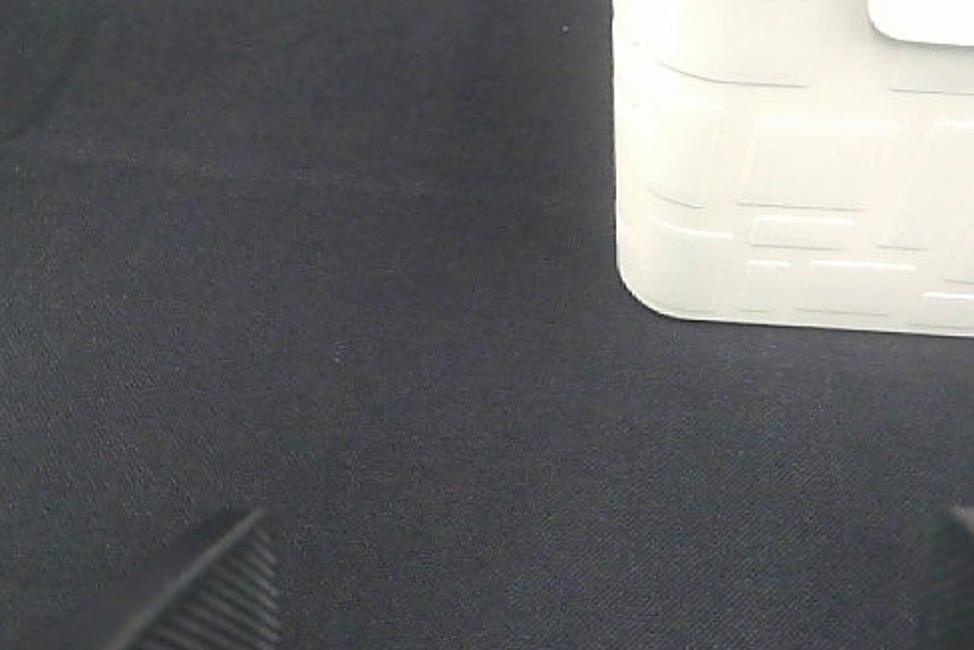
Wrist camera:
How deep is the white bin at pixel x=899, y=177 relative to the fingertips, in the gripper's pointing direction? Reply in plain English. Along the gripper's pointing direction, the white bin at pixel x=899, y=177 lies ahead of the fingertips by 23.1 centimetres.
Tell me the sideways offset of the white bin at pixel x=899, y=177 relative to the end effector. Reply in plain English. The left-right offset of the white bin at pixel x=899, y=177 with respect to the end effector is 10.6 centimetres right.
